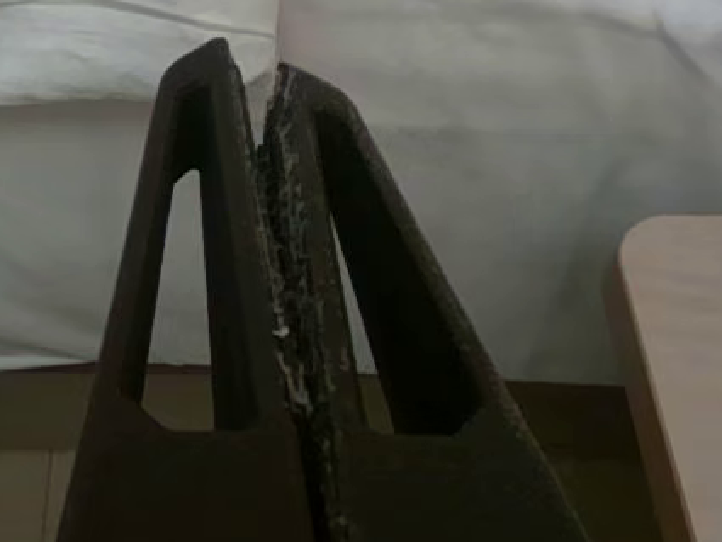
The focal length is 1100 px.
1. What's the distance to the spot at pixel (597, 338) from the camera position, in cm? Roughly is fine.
50 cm.
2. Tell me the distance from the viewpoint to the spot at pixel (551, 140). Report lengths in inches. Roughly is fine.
16 in.
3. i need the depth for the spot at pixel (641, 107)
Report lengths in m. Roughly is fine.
0.39 m.
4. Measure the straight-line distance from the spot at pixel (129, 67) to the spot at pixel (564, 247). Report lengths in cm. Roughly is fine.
20 cm.
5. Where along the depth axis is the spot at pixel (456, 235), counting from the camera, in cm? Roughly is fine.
44 cm.
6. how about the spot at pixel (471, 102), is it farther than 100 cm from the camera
No.
